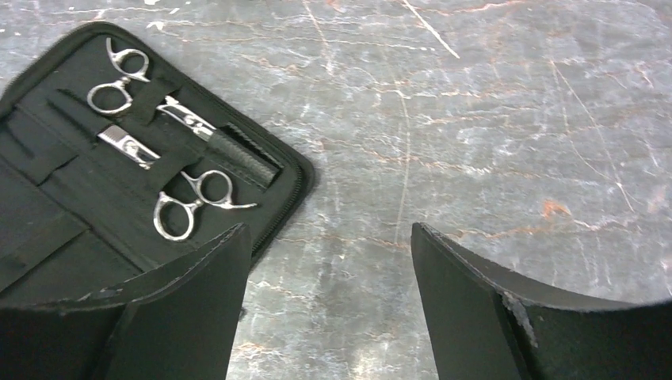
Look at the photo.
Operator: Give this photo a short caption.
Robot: An open black case of scissors rests on a grey marbled surface in front of a dark gripper.
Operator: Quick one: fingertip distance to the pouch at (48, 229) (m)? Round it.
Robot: I'd put it at 0.20 meters.
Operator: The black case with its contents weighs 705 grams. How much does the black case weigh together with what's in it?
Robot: It weighs 705 grams with its contents.
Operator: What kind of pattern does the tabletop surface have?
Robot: It is grey with a stone-like look, with pale veins, light speckles and a few rusty brown patches.
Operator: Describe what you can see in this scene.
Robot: An open black case holding two pairs of silver scissors and a black comb lies on a grey, stone-patterned surface on the left. Two dark gripper fingers reach in from the bottom of the view. The rest of the surface is mostly empty.
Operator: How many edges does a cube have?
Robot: A cube has 12 edges.
